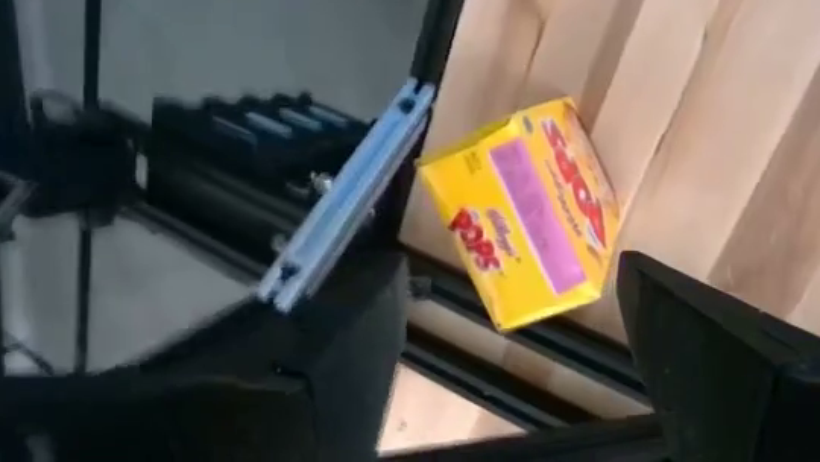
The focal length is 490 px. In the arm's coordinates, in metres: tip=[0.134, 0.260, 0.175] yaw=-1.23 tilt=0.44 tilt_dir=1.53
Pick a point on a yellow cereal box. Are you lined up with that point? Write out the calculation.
Yellow cereal box: pixel (524, 212)
Where the gripper would land: (616, 163)
Error right in the image ≈ -0.015 m
Error up in the image ≈ -0.001 m
Image right, in the arm's axes = (cos(yaw), sin(yaw)) = (cos(-1.23), sin(-1.23)) = (0.334, -0.942)
Image up, in the arm's axes = (-sin(yaw), cos(yaw)) = (0.942, 0.334)
Move = error right · image right + error up · image up = -0.015 · (0.334, -0.942) + (-0.001) · (0.942, 0.334) = (-0.006, 0.014) m
Goal = tip + move = (0.134, 0.260) + (-0.006, 0.014) = (0.128, 0.274) m
Length of the move = √((-0.006)² + 0.014²) = 0.015 m
Lined up (within 0.02 m)? 0.015 < 0.02, so yes
